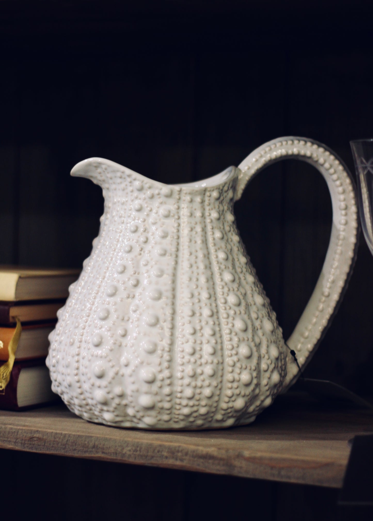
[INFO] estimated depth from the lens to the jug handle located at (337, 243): 27.2 in
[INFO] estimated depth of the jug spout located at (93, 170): 26.3 in
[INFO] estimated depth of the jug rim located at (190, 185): 28.2 in
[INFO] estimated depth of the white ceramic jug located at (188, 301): 24.9 in
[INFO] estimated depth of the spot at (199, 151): 32.9 in
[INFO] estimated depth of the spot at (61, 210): 34.5 in
